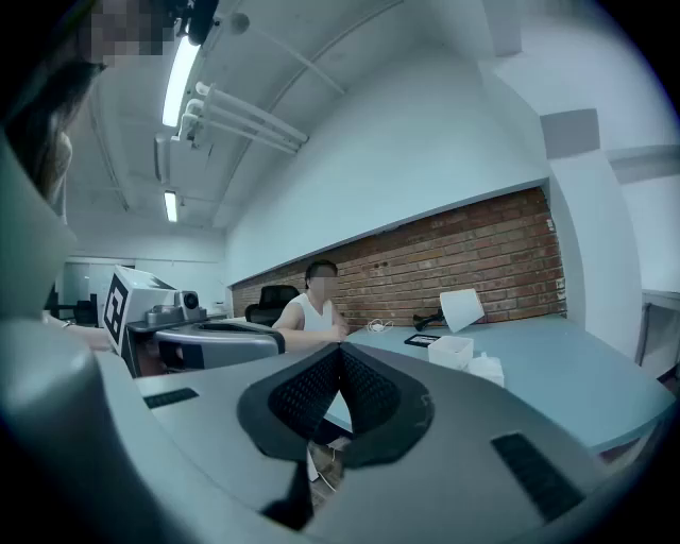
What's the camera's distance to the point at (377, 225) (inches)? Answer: 39.6 in.
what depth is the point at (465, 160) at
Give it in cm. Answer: 64.2 cm.
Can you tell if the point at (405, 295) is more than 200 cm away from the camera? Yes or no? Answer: No.
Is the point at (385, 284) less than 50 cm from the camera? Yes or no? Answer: No.
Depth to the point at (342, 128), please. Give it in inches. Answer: 49.0 in.
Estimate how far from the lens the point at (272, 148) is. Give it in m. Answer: 1.954 m.
